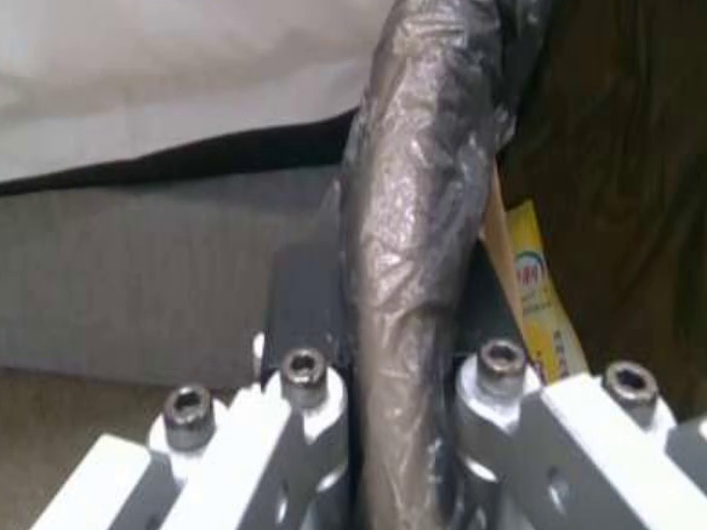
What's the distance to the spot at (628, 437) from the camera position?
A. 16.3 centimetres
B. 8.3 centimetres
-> B.
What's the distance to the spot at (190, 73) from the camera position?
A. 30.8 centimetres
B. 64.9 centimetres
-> A.
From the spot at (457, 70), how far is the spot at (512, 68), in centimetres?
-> 1.9 centimetres
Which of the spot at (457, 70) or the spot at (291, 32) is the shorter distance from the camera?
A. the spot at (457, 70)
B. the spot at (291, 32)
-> A.
